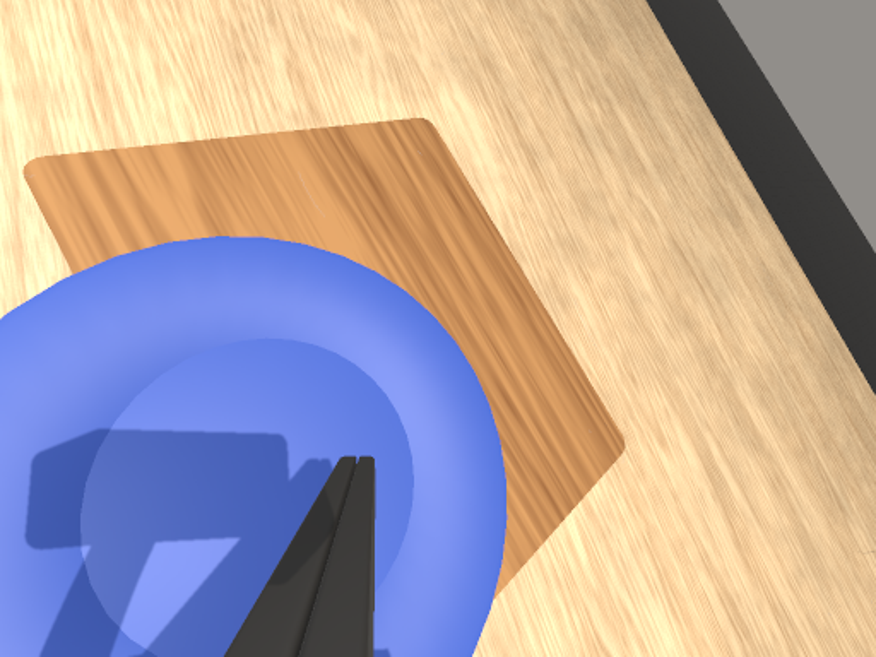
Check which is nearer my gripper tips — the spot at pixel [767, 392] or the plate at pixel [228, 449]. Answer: the plate
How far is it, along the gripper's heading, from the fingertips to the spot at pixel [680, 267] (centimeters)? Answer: 29.2 centimeters
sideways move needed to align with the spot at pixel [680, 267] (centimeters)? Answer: 25.3 centimeters right
